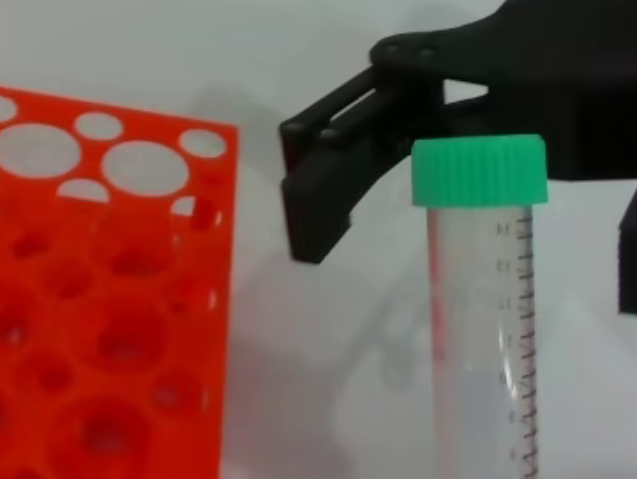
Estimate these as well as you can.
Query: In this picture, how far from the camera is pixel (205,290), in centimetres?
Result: 31
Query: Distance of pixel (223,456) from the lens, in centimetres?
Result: 32
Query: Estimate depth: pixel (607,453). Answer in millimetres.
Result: 357
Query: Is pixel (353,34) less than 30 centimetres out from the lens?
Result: nope
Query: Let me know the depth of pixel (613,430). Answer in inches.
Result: 14
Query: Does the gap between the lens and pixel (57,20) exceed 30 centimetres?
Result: yep
